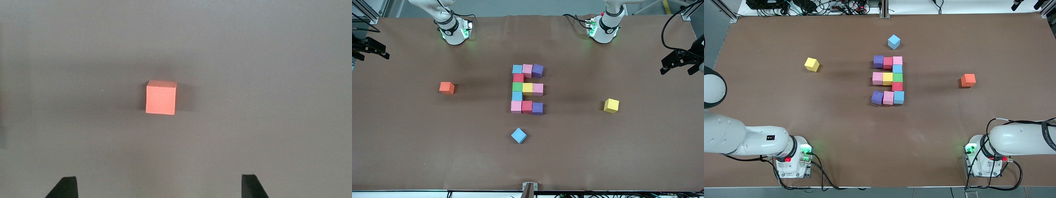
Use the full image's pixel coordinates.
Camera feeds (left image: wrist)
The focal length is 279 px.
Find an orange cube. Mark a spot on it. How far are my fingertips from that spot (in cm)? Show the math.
Where the fingertips would meet: pixel (160, 180), depth: about 16.4 cm
Orange cube: pixel (161, 98), depth: about 58.8 cm
Ahead = object depth - fingertip depth = 58.8 - 16.4 = 42.4 cm
Right of the fingertips: about -2.5 cm
Down from the fingertips: about -1.9 cm
Distance = sqrt(ahead^2 + right^2 + down^2) = sqrt(42.4^2 + (-2.5)^2 + (-1.9)^2) = 42.5 cm
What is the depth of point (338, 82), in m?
0.630
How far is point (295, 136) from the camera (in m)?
0.662
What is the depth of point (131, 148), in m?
0.680
